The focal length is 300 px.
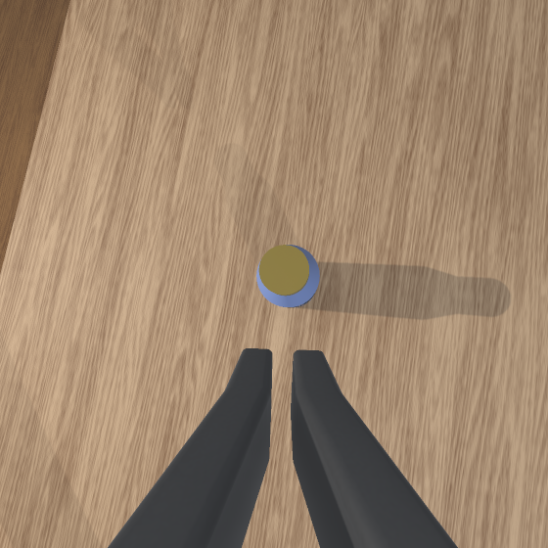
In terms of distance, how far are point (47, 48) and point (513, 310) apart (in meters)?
1.848

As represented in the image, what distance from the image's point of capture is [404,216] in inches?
11.12

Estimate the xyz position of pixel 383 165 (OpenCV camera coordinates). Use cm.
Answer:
(10.5, -10.4, 29.0)

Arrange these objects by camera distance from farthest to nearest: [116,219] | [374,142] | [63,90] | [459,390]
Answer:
[63,90] → [116,219] → [374,142] → [459,390]

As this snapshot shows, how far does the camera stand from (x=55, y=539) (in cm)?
28.6

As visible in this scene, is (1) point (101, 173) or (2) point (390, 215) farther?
(1) point (101, 173)

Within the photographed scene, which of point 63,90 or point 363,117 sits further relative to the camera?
point 63,90

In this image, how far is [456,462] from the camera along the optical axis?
25.5 cm

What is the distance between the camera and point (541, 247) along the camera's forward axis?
0.266 metres

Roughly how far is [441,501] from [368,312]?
0.166 meters

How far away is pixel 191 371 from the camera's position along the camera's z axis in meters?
0.289

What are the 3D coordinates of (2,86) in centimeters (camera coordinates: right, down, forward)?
(-116.1, -80.1, 129.4)

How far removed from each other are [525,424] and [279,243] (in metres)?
0.260

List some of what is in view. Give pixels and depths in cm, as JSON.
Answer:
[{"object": "bottle", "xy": [288, 276], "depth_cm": 17.9}]

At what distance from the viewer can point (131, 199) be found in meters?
0.316

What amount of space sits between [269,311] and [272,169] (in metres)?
0.141

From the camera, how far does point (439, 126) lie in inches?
11.34

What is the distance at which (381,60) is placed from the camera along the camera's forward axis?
0.991ft
